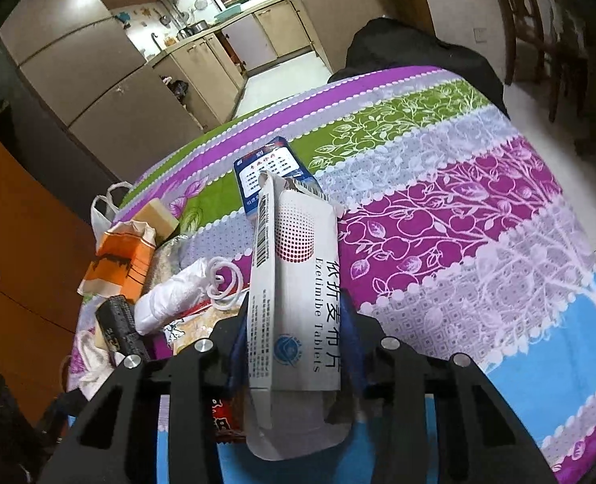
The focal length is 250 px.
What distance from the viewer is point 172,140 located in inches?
35.95

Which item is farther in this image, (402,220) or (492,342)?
(402,220)

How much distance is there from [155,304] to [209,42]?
90.86 inches

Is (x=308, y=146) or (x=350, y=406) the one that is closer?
(x=350, y=406)

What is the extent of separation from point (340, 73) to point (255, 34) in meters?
1.93

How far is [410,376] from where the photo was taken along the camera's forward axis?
61 mm

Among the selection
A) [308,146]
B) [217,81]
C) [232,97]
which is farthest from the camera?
[232,97]

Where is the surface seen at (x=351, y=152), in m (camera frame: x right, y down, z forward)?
(0.045, -0.074, 0.192)

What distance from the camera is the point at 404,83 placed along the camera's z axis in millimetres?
224

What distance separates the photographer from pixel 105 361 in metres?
0.15

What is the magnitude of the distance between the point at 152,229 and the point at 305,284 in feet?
0.55

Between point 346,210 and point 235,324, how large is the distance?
10.6 cm

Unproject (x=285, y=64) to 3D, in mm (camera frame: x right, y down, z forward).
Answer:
(-136, -1984, 2219)

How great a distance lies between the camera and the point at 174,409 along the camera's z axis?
0.159 feet

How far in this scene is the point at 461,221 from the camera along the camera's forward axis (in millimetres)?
124

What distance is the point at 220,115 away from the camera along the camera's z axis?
4.989ft

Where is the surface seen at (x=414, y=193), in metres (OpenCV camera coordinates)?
(0.077, -0.032, 0.148)

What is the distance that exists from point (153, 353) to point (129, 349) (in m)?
0.02

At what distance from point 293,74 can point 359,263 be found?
7.686 ft

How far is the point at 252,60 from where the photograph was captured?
7.387 feet

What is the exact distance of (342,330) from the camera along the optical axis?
3.85 inches

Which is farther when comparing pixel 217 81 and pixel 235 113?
pixel 235 113

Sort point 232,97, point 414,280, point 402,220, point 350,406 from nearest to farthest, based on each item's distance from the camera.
point 350,406 → point 414,280 → point 402,220 → point 232,97
